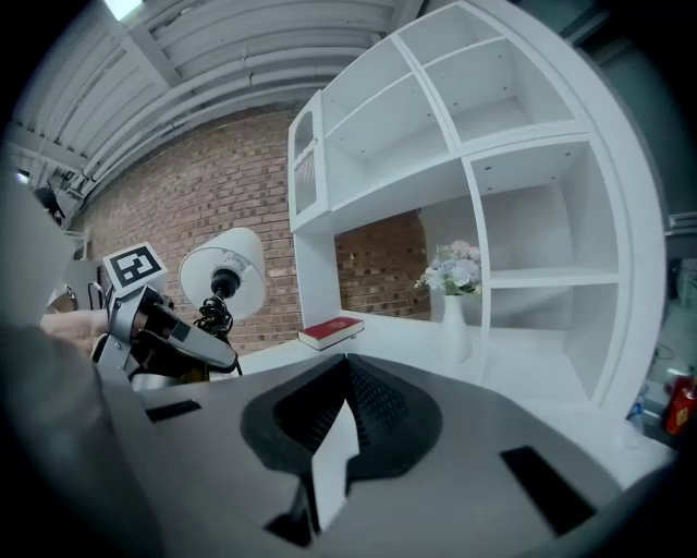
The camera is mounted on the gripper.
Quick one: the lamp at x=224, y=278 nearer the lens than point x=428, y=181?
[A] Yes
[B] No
[A] Yes
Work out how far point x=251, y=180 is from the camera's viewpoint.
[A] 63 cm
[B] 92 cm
[B] 92 cm
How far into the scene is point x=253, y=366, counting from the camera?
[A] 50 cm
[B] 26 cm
[A] 50 cm
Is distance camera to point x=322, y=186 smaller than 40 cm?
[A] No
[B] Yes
[A] No
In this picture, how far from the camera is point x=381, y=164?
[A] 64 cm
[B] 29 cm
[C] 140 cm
[A] 64 cm
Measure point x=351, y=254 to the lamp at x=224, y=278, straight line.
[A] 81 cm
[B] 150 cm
[A] 81 cm
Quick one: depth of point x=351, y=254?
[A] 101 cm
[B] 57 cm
[A] 101 cm
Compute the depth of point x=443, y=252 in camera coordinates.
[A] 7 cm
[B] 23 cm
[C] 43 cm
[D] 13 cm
[C] 43 cm
